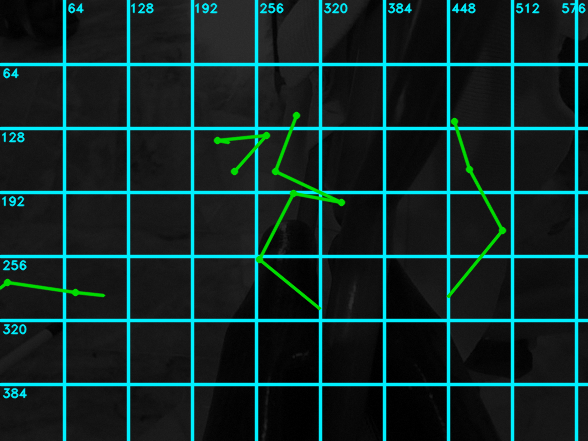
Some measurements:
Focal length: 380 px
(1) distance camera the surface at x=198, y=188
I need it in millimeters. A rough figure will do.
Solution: 1047 millimeters.
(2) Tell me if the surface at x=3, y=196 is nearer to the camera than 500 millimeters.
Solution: No
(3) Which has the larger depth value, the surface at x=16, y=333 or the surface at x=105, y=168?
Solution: The surface at x=105, y=168 is farther.
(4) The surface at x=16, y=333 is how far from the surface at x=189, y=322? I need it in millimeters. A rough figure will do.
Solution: Estimated: 379 millimeters.
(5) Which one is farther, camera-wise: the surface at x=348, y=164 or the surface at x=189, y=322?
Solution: That would be the surface at x=189, y=322.
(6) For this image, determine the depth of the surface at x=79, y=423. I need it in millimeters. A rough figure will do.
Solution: 709 millimeters from the camera.
